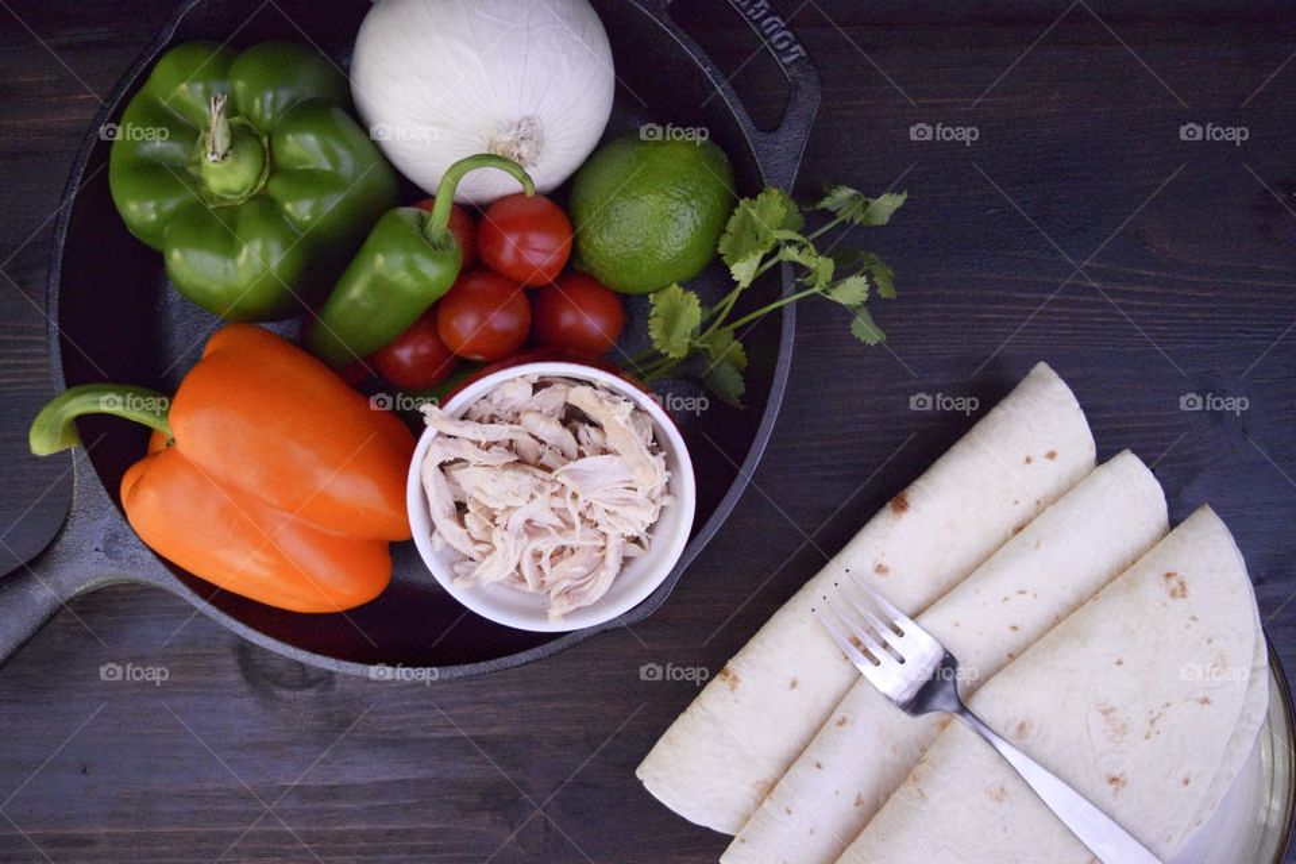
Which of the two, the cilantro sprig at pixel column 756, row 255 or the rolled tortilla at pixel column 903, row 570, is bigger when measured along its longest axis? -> rolled tortilla
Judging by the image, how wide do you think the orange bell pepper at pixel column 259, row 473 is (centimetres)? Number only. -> 8.0
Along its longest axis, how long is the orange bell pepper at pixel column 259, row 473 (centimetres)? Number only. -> 12.0
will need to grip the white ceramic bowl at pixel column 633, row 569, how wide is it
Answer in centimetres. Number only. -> 8.9
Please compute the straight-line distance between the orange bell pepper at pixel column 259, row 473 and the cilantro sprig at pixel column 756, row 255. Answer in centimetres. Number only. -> 17.5
